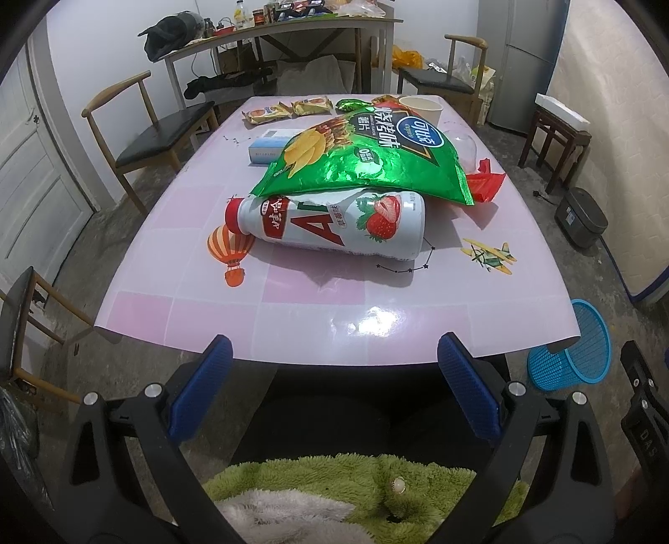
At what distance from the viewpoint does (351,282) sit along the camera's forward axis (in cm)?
23.8

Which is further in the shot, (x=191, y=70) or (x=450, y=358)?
(x=191, y=70)

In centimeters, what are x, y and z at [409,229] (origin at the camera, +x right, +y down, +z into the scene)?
(6.0, -3.0, 20.1)

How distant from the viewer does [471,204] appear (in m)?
0.229

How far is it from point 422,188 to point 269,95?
142.0cm

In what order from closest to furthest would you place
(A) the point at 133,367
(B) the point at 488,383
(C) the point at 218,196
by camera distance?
(B) the point at 488,383
(C) the point at 218,196
(A) the point at 133,367

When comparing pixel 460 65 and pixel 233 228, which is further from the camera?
pixel 460 65

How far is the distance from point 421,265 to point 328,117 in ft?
1.334

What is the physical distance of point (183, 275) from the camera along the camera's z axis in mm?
249

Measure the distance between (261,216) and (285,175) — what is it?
0.150 feet

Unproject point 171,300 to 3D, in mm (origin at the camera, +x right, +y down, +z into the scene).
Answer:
(-173, 36, 231)

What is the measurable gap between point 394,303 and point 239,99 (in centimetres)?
142.8

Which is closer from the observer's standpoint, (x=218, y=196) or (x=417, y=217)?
(x=417, y=217)

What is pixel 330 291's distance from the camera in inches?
9.14

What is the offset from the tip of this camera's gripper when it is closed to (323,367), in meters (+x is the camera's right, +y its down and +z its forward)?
(-0.009, 0.046, 0.066)

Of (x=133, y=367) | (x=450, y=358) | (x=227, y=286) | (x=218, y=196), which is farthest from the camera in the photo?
(x=133, y=367)

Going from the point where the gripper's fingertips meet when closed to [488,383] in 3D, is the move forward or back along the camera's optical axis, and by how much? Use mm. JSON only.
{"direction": "back", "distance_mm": 62}

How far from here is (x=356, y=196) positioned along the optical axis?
8.31 inches

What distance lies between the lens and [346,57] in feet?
4.412

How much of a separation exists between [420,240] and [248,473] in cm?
26.0

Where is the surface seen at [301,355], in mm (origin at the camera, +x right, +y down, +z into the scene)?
(-27, 72, 198)

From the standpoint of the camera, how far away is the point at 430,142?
24.4 centimetres

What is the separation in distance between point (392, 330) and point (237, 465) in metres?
0.202

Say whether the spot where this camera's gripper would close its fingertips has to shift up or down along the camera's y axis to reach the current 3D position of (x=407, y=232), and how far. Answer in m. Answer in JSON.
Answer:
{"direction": "up", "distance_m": 0.062}

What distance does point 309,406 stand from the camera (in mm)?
238

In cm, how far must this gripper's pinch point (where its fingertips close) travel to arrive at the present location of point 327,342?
7.9

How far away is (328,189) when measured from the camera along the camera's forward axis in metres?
0.219
